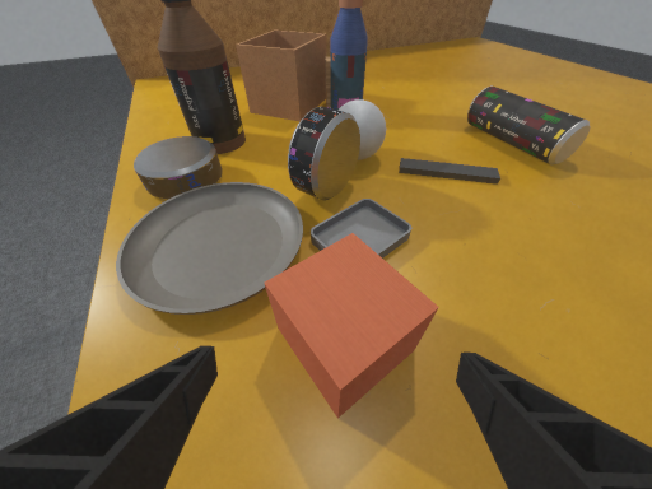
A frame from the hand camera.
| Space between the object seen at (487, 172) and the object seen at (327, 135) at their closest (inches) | 2.3 |
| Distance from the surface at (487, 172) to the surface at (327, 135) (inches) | 7.9 |
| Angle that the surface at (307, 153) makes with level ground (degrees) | 61 |
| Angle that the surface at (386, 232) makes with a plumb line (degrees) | 90 |
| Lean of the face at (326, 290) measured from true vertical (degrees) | 90 |
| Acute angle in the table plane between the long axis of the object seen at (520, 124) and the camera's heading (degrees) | 26 |
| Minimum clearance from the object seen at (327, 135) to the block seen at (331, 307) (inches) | 3.4 |
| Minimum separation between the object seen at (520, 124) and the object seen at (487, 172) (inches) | 2.3 |
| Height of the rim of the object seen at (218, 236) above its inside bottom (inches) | 0.6 |
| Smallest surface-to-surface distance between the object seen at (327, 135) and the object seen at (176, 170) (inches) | 3.7 |
